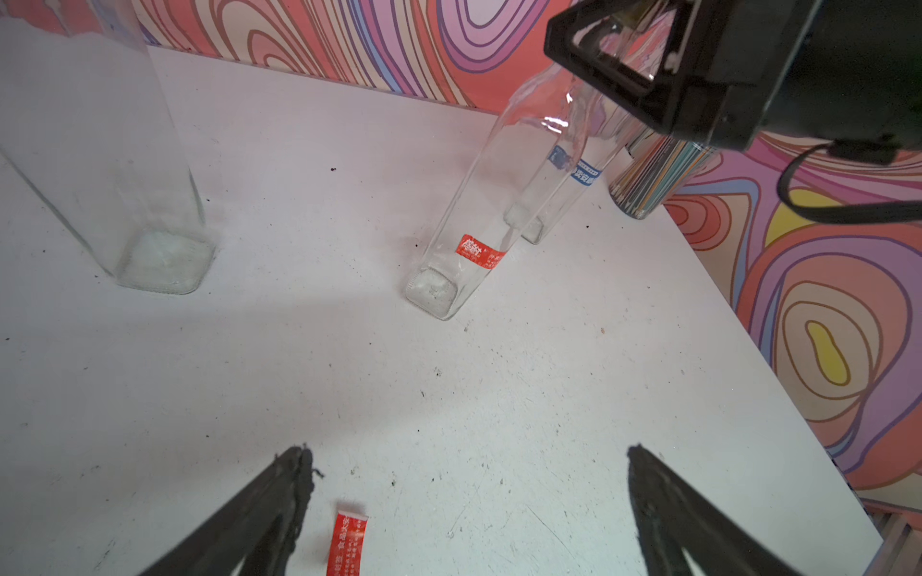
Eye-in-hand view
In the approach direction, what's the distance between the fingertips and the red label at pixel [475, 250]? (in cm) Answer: 18.7 cm
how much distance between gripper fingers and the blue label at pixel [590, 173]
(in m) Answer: 0.316 m
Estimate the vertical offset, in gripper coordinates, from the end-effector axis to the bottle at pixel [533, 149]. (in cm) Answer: up by 6.7 cm
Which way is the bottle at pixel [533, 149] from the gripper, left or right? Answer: right
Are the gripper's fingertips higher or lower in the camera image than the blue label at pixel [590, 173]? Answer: lower
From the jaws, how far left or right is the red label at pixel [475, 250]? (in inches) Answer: right by 0.4 in
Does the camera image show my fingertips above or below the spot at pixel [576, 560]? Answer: above
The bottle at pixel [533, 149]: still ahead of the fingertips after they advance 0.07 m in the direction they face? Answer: yes
